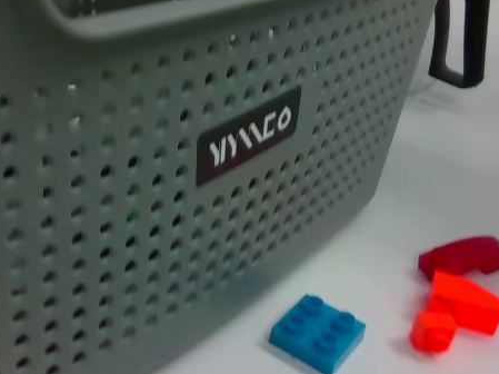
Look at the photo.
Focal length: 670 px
Planning a pinch grasp on the blue block at pixel [317, 334]: how wide is it, in cm?
about 3.2 cm
Could you estimate how far the grey storage bin at pixel [73, 198] is from the camera, in cm?
about 19.6 cm
